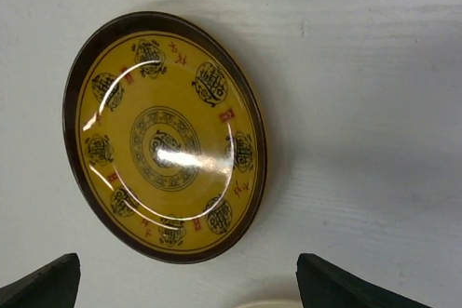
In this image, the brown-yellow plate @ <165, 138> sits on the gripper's left.
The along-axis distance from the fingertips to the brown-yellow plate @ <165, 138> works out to 10 cm.
